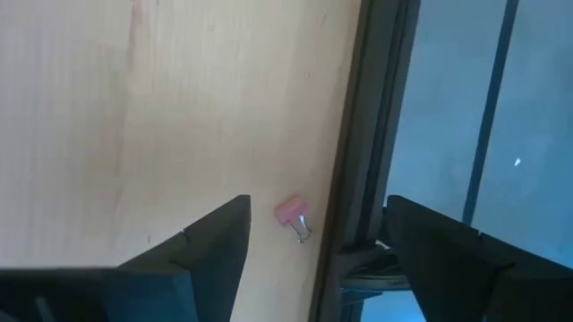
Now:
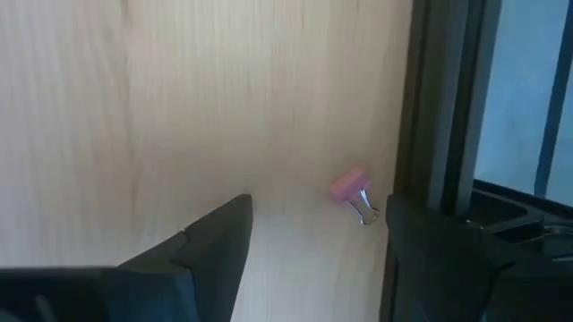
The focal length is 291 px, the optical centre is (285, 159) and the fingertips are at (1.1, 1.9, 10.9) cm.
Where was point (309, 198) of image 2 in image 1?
[258, 219]
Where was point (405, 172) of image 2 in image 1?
[333, 203]
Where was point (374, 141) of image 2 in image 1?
[312, 178]
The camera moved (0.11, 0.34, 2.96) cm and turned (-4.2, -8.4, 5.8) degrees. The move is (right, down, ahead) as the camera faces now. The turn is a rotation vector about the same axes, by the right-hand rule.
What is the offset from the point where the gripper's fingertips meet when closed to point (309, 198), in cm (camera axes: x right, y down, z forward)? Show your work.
Same point in image 1: (258, 219)
Lens distortion: small
Corrected for the turn = (258, 219) rotated by (4.2, 8.4, -5.8) degrees = (306, 197)
Disparity in x = 306 - 309 = -3 px, too small to triangulate
Depth ≈ 10.9 cm
Right of the camera = (x - centre x) * depth / focal length = (309 - 285) * 10.9 / 291 = 0.9 cm
Down from the camera = (y - centre y) * depth / focal length = (198 - 159) * 10.9 / 291 = 1.5 cm
Offset = (right, down, depth) - fingertips = (0.9, 1.5, 10.9) - (1.1, 1.9, 10.9) = (-0.2, -0.4, 0.0) cm
Between the fingers? yes
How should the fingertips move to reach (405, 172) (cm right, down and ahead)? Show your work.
Same point in image 1: (333, 203)
Lens distortion: small
Corrected for the turn = (333, 203) rotated by (4.2, 8.4, -5.8) degrees = (381, 175)
Disparity in x = 381 - 405 = -24 px
Pixels from centre = 381 - 285 = 96 px
Depth = (focal length * move right - pixels from centre * move ahead) / disparity = (291 * 0.11 - 96 * 2.96) / (-24) = (32.01 - 284.16) / (-24) = -252.15 / (-24) = 10.5 cm
Right of the camera = (x - centre x) * depth / focal length = (405 - 285) * 10.5 / 291 = 4.3 cm
Down from the camera = (y - centre y) * depth / focal length = (172 - 159) * 10.5 / 291 = 0.5 cm
Offset = (right, down, depth) - fingertips = (4.3, 0.5, 10.5) - (1.1, 1.9, 10.9) = (3.2, -1.4, -0.4) cm
Between the fingers? maybe
